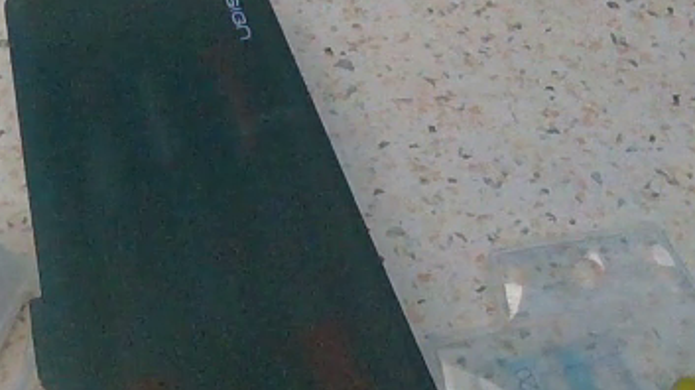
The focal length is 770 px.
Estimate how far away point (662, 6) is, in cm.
24.3
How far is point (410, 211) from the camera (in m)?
0.194
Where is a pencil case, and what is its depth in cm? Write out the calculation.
Position in the image: (241, 322)
Endpoints: (38, 338), (384, 270)
Size in pixels = √((384 - 38)² + (338 - 270)²) = 353 px
True size ≈ 7.1 cm
Distance = focal length · true size / size in pixels = 770 · 7.1 / 353 = 15.5 cm
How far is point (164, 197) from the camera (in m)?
0.171
